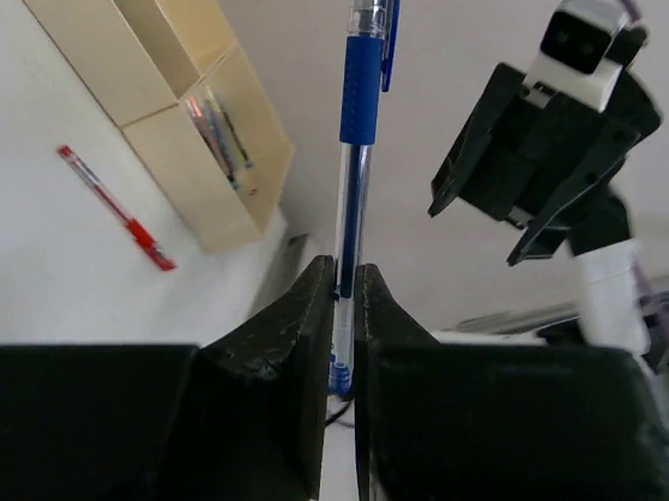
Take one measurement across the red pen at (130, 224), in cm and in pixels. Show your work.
Actual size ≈ 14.4 cm
Edges: (61, 146), (170, 269)
Size in the image = √((170 − 61)² + (269 − 146)²) = 164 px
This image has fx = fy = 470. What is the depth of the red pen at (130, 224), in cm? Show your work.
Distance from the camera = focal length × actual size / size in the image = 470 × 14.4 / 164 = 41.3 cm
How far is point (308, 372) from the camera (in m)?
0.074
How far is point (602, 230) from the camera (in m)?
0.435
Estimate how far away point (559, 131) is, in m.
0.326
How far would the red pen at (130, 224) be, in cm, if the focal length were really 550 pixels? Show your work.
Distance from the camera = focal length × actual size / size in the image = 550 × 14.4 / 164 = 48.3 cm
